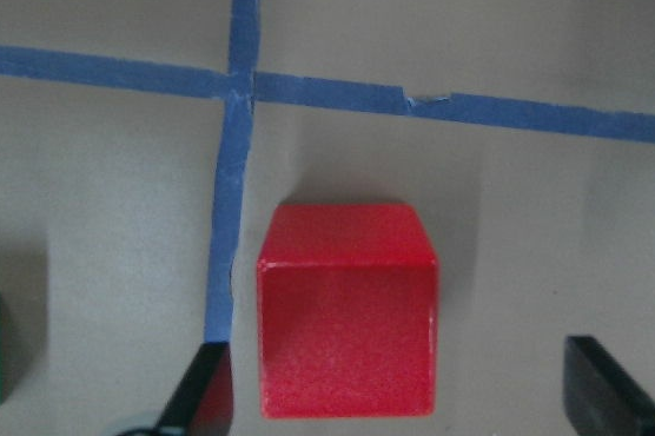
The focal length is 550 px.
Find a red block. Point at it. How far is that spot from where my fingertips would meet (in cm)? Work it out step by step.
Where the fingertips would meet: at (393, 350), depth ≈ 16.0 cm
Red block: at (346, 271), depth ≈ 14.8 cm
Forward = object depth − fingertip depth = 14.8 − 16.0 = -1.2 cm
Right of the fingertips ≈ -1.4 cm
Down from the fingertips ≈ -2.6 cm
Distance = √(forward² + right² + down²) = √((-1.2)² + (-1.4)² + (-2.6)²) = 3.2 cm
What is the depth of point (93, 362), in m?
0.20
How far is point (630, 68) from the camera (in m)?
0.19
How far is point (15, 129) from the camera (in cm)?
18.5
